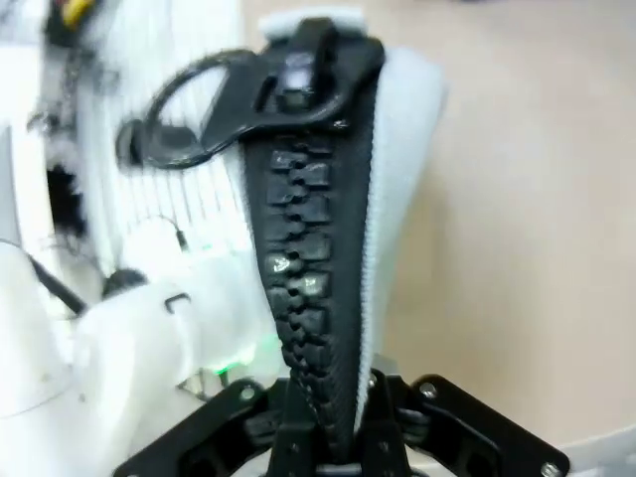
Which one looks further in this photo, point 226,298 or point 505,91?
point 226,298

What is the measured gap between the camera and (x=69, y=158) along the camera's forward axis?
0.61 m

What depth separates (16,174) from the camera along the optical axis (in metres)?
0.58

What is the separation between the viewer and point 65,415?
209 mm

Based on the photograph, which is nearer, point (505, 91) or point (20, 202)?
point (505, 91)

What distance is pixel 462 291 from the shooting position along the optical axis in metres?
0.28

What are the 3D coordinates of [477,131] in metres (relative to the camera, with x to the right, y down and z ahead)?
(0.124, -0.088, 0.252)

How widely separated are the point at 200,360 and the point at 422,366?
0.23 meters

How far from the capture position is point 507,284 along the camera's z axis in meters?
0.26

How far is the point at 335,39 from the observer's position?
3.05 inches

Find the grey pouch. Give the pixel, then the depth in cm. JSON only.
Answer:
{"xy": [402, 130], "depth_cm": 7.3}

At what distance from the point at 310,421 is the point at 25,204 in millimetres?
793

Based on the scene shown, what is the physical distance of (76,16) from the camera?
1.808 feet

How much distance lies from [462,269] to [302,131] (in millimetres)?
238

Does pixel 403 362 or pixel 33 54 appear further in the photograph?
pixel 33 54

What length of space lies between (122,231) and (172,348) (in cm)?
36.3

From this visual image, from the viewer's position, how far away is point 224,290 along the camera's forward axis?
427 mm

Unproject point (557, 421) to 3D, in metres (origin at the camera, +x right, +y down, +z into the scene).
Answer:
(0.225, 0.164, 0.257)
